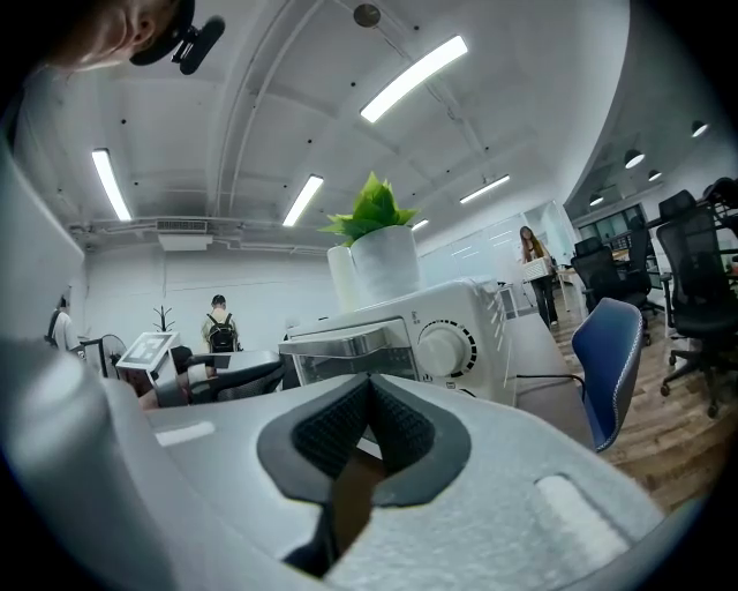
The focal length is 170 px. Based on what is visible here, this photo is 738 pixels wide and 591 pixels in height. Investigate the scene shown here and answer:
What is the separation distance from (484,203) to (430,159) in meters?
1.963

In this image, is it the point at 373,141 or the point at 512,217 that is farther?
the point at 512,217

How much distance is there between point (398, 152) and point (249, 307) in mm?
4120

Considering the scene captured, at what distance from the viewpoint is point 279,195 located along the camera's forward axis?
3016 mm

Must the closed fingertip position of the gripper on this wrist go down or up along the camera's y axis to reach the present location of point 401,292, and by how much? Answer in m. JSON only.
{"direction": "up", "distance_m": 0.050}

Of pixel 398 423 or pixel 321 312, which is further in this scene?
pixel 321 312

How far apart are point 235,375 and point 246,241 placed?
3.741 meters

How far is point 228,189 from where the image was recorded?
217.3cm

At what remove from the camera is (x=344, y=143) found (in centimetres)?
233.1

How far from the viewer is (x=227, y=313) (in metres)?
1.817

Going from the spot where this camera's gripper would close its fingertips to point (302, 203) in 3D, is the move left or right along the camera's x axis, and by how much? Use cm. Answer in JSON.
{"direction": "left", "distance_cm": 99.4}

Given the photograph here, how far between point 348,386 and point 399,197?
190.87 inches

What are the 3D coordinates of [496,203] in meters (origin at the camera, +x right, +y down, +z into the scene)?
(3.223, -2.189, 3.593)

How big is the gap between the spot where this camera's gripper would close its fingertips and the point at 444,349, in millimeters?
64

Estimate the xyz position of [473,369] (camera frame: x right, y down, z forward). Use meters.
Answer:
(0.080, 0.062, 0.116)

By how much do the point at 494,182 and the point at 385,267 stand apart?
4.203 metres

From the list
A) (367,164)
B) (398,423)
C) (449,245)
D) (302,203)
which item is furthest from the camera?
(449,245)

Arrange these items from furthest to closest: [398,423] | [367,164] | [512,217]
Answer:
[512,217], [367,164], [398,423]

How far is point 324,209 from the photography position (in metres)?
3.957

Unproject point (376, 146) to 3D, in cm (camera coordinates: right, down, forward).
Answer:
(12.1, -248.8, 251.6)

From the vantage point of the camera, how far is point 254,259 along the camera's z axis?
3.306 m

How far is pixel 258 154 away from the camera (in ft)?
6.503

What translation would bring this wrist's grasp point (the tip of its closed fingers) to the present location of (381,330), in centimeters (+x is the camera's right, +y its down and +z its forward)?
(1.9, -1.2, 6.6)

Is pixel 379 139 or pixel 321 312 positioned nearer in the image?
pixel 379 139

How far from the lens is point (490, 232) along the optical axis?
3.829 metres

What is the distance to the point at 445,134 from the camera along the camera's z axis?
2.375m

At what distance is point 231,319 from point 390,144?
364.9 cm
